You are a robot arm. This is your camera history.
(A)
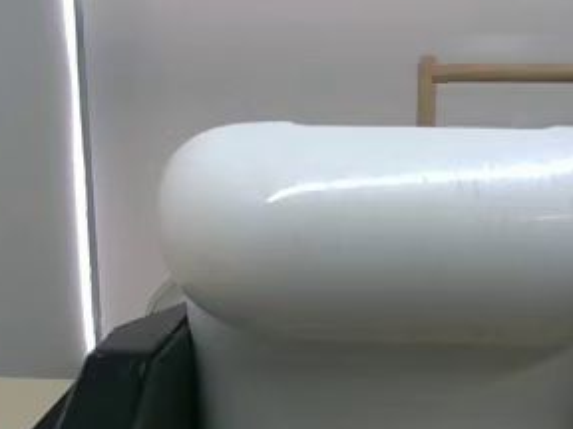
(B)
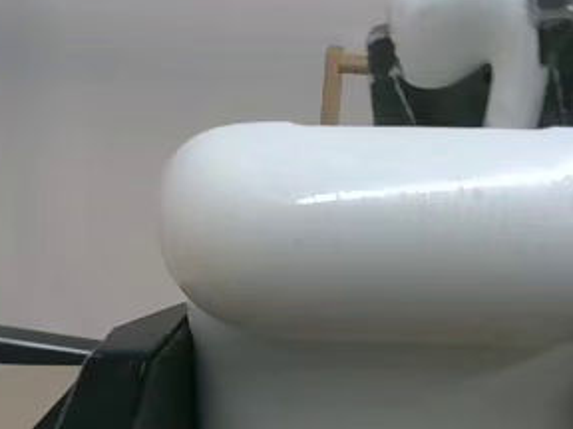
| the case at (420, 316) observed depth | 7.6 cm |
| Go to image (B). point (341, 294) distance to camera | 7.5 cm |
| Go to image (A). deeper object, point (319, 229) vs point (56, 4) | point (56, 4) |
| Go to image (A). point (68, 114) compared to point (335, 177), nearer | point (335, 177) |
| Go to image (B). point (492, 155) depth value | 7.7 cm |
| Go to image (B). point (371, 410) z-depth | 8.8 cm |
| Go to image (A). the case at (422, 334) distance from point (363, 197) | 1.5 cm |
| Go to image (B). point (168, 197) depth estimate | 8.0 cm |
